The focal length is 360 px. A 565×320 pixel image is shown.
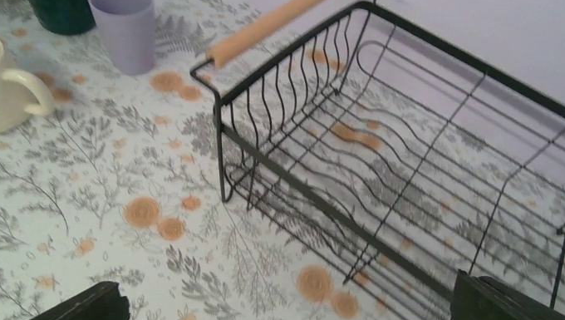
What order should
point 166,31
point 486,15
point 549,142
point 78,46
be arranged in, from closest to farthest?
point 549,142 → point 486,15 → point 78,46 → point 166,31

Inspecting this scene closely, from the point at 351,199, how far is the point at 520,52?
31.0 cm

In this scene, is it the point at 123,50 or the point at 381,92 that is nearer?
the point at 123,50

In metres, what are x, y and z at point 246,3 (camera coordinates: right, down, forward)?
(-0.070, -0.304, 0.706)

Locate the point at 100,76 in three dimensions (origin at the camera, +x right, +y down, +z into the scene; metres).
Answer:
(-0.265, -0.121, 0.527)

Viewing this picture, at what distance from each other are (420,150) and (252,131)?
263 millimetres

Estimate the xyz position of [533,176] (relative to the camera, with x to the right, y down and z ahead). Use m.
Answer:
(0.406, 0.027, 0.562)

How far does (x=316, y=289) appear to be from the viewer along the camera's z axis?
39.4cm

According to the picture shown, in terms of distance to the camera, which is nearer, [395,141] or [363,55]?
[395,141]

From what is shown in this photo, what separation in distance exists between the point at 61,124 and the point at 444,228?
524mm

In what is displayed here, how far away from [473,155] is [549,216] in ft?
0.45

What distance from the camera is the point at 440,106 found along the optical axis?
60.4cm

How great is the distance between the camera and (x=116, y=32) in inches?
18.47

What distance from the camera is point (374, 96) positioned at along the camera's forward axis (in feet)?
2.00

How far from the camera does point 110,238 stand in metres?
0.39

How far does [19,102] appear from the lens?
0.44 metres

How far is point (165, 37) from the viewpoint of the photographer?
0.60 metres

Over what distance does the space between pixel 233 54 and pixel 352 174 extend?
10.34 inches

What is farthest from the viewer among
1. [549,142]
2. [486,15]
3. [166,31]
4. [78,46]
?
[166,31]

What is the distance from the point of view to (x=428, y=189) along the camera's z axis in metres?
0.51

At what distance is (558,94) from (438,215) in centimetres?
24.0

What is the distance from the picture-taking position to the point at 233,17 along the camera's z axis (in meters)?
0.67
